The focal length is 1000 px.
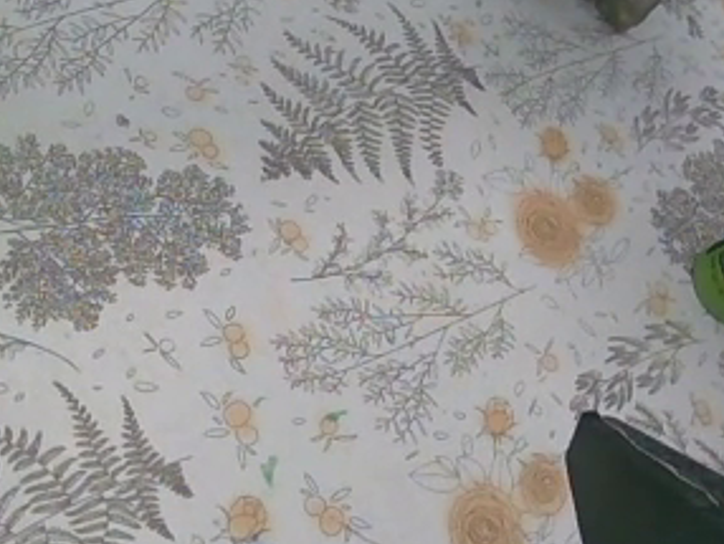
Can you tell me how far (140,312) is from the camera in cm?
41.5

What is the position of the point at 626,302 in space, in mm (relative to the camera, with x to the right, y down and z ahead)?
(142, 17, 548)

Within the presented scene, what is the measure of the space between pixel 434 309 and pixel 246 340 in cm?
10.1

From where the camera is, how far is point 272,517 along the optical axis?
0.41 metres

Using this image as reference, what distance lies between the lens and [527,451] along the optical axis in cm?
48.0

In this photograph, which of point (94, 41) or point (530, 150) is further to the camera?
point (530, 150)

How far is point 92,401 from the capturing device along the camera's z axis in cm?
39.1

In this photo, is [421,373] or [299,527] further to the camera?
[421,373]

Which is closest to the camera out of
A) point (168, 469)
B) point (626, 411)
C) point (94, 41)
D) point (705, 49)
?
point (168, 469)

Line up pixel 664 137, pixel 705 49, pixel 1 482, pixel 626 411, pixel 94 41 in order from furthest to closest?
pixel 705 49 → pixel 664 137 → pixel 626 411 → pixel 94 41 → pixel 1 482

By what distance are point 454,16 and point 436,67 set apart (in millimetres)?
41

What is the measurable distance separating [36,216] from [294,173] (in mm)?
127

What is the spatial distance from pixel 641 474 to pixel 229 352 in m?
0.32

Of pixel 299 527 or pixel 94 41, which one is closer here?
pixel 299 527

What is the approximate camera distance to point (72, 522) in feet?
1.21

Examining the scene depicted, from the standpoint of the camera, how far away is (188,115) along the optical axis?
0.46 m

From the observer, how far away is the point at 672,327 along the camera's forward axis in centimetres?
55.7

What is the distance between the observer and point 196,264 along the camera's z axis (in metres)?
0.44

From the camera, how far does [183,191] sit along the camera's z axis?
0.45 metres

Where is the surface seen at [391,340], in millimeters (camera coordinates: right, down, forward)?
(13, 32, 468)

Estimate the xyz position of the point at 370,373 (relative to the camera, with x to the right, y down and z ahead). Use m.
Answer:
(0.004, 0.047, 0.456)

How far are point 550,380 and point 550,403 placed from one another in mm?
12

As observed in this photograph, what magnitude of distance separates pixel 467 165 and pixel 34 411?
263mm
